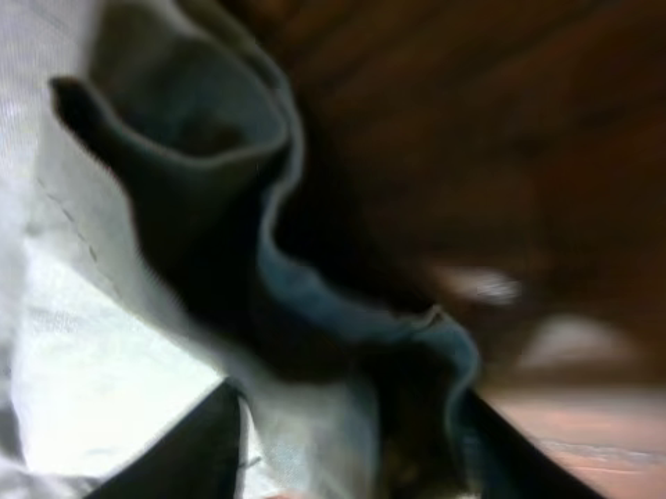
What's the extra depth of the spot at pixel (534, 426) beyond the spot at pixel (307, 124)? Report lengths in cm. Just the number.
=> 2.2
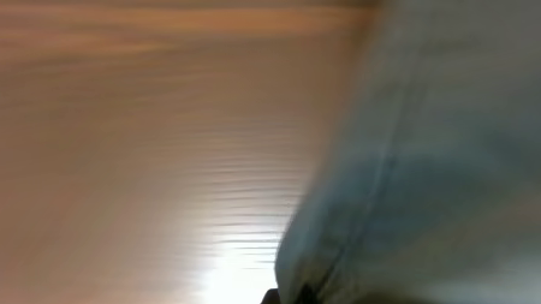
What's the extra depth of the spot at pixel (150, 302) beyond the spot at pixel (363, 52)? Report lengths in cm. Just the number.
=> 5.0
